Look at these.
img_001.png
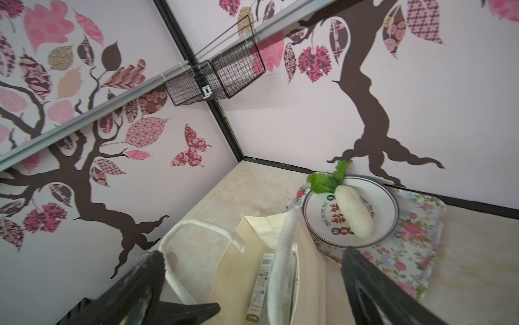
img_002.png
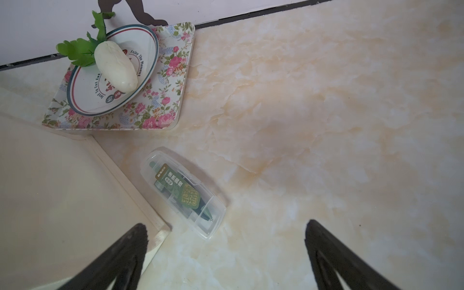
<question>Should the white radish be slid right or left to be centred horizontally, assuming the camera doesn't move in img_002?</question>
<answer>right</answer>
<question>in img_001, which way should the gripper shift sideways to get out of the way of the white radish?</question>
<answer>left</answer>
